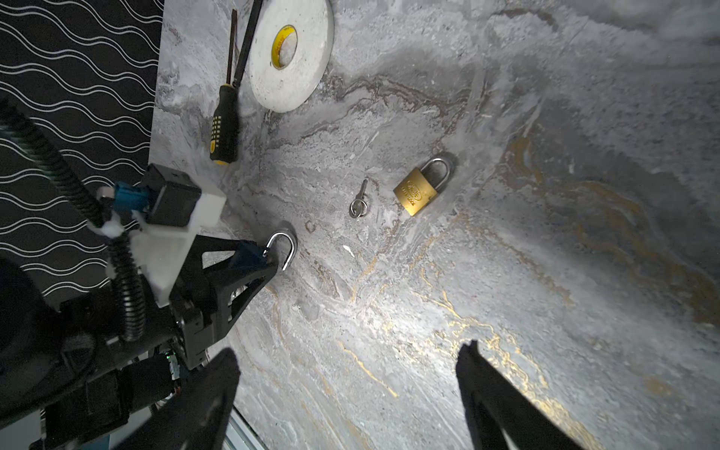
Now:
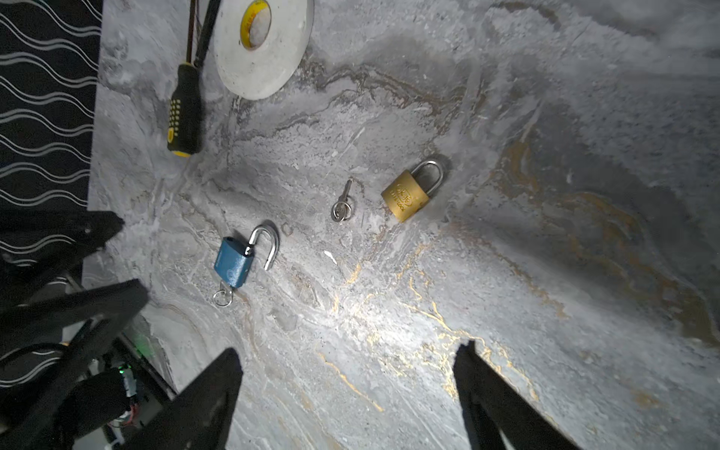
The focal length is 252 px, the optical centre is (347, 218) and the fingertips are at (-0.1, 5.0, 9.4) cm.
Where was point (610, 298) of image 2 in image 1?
[617, 284]
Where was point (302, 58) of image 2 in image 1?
[324, 73]
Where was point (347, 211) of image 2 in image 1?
[364, 208]
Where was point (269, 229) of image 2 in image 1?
[286, 232]
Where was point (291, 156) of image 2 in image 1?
[314, 161]
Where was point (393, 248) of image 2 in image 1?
[405, 241]
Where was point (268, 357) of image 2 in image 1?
[293, 344]
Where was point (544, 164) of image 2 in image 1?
[547, 156]
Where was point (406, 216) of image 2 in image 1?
[416, 210]
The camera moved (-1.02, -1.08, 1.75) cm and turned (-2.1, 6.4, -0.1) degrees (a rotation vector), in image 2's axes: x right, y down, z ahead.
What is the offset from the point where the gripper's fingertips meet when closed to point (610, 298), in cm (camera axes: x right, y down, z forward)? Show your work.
Match in image 1: (617, 284)
Lens distortion: small
Without the rotation = (617, 284) rotated by (2.1, -6.4, 0.1) degrees = (561, 268)
Shift in x = 561 - 610 = -49 px
Pixels from centre = 561 - 347 = 214 px
Depth = (focal length * move right - pixels from centre * move ahead) / shift = (252 * (-1.02) - 214 * 1.75) / (-49) = (-257.04 - 374.5) / (-49) = -631.54 / (-49) = 12.9 cm
Right of the camera: about 13.5 cm
Down from the camera: about 3.8 cm
Offset = (right, down, depth) - fingertips = (13.5, 3.8, 12.9) - (-0.1, 5.0, 9.4) = (13.6, -1.2, 3.5) cm
Between the fingers? no
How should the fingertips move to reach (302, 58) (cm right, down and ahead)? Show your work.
Match in image 1: (324, 73)
Lens distortion: small
Without the rotation = (324, 73) rotated by (2.1, -6.4, 0.1) degrees = (295, 58)
Shift in x = 295 - 302 = -7 px, too small to triangulate
Depth by eye: about 21.8 cm
Right of the camera: about -3.9 cm
Down from the camera: about -13.0 cm
Offset = (right, down, depth) - fingertips = (-3.9, -13.0, 21.8) - (-0.1, 5.0, 9.4) = (-3.8, -18.0, 12.4) cm
Between the fingers? no
